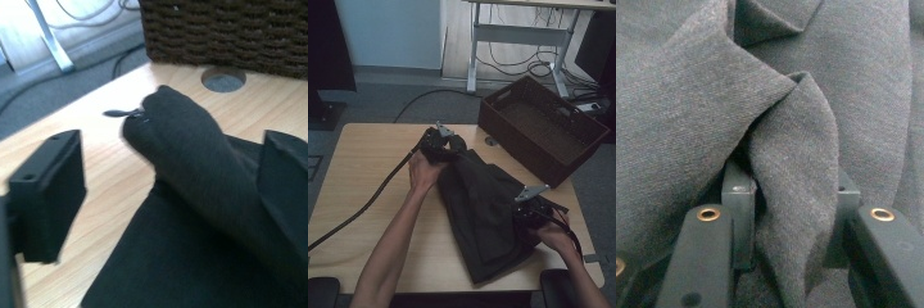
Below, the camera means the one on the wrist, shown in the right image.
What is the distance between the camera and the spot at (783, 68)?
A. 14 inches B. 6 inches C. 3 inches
B
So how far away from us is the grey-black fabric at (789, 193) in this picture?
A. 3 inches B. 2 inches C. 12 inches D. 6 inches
A
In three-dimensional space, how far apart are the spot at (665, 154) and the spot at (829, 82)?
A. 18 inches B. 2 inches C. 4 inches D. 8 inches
C
